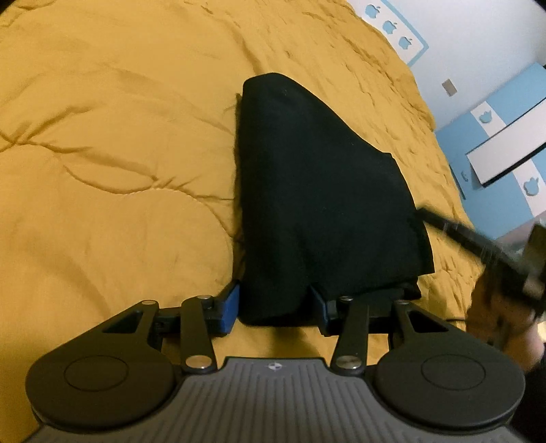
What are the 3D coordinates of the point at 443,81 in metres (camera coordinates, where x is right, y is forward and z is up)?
(1.413, 1.492, 1.206)

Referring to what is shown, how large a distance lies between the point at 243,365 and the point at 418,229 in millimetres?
256

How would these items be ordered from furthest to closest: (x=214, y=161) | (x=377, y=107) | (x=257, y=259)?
(x=377, y=107) → (x=214, y=161) → (x=257, y=259)

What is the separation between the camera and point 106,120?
11.5 centimetres

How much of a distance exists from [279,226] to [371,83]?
0.807 m

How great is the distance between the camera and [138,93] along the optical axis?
14.0cm

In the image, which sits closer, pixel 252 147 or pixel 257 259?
pixel 257 259

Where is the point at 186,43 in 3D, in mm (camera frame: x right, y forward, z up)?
(-88, 195, 184)

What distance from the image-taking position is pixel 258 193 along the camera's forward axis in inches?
5.73

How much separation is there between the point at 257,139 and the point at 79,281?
0.138m

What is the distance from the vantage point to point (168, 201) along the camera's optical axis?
0.411 ft

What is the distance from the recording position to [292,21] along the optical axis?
555 mm

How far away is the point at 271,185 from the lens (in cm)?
14.5

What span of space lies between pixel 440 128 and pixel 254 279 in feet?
8.416

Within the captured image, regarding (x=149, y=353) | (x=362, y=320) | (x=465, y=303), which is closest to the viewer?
(x=149, y=353)

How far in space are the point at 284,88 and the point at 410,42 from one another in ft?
6.174

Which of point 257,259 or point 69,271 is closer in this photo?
point 69,271

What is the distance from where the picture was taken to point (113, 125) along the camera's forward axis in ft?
0.386

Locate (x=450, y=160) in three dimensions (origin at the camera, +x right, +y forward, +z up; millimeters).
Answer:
(1529, 1745, 564)

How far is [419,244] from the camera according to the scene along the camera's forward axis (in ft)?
0.797

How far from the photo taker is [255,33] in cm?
31.9

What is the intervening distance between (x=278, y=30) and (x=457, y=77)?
2.009m

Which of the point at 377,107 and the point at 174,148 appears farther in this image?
the point at 377,107
